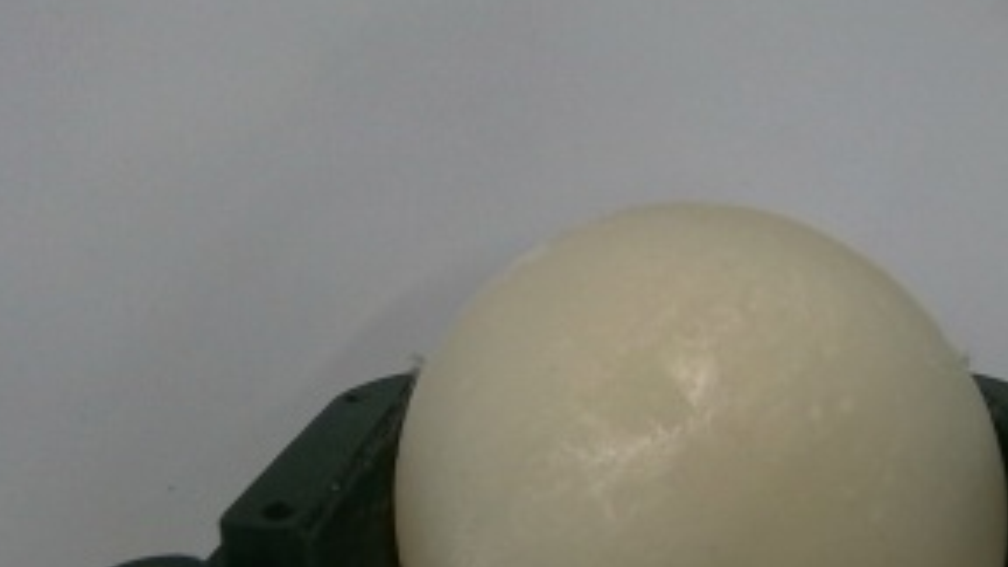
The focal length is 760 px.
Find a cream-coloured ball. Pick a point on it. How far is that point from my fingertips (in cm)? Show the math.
Where the fingertips would meet: pixel (667, 428), depth ≈ 11.4 cm
Cream-coloured ball: pixel (701, 523), depth ≈ 6.7 cm
Forward = object depth - fingertip depth = 6.7 - 11.4 = -4.7 cm
Right of the fingertips ≈ -0.1 cm
Down from the fingertips ≈ 0.5 cm
Distance = √(forward² + right² + down²) = √((-4.7)² + (-0.1)² + 0.5²) = 4.7 cm
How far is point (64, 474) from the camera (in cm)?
11.1
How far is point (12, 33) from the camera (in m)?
0.137
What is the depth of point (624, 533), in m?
0.067
